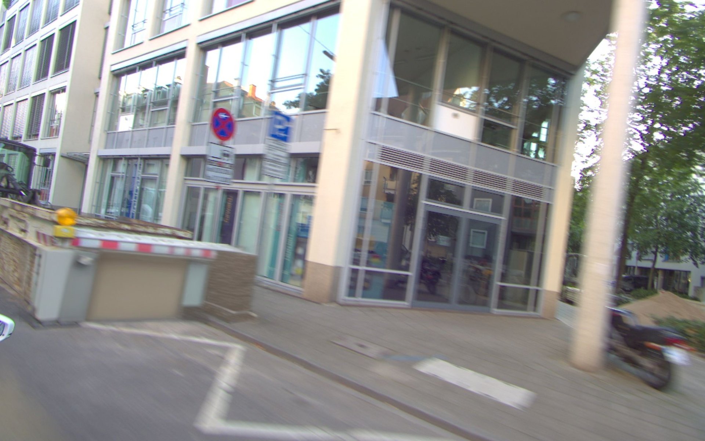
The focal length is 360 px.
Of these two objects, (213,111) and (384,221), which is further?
(384,221)

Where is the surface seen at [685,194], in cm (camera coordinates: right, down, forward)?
(2693, -276, 2942)

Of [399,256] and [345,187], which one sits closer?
[345,187]

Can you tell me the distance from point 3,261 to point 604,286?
9541 mm

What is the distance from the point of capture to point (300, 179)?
8662mm

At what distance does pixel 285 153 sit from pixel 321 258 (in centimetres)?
257

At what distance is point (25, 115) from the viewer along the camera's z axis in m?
20.9

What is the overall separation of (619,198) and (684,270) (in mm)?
42519

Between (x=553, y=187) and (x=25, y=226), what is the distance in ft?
36.3

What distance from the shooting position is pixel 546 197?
966cm

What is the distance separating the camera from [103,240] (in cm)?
445

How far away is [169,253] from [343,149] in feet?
13.0

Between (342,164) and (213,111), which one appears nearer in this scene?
(213,111)

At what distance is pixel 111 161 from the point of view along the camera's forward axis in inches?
564

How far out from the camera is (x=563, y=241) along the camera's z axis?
9.77 meters

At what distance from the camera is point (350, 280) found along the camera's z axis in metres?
7.90

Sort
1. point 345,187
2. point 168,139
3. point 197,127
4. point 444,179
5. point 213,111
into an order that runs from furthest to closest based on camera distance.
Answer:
point 168,139 → point 197,127 → point 444,179 → point 345,187 → point 213,111

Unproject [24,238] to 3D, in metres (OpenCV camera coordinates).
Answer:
(-4.84, 0.11, 5.32)

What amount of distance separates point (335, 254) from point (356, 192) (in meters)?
1.36

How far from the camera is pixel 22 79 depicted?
22583mm

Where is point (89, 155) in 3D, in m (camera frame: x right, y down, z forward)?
(-13.27, -3.62, 18.17)

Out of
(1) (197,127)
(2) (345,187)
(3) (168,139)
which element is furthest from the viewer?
(3) (168,139)

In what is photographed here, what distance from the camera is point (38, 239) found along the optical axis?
4.82m
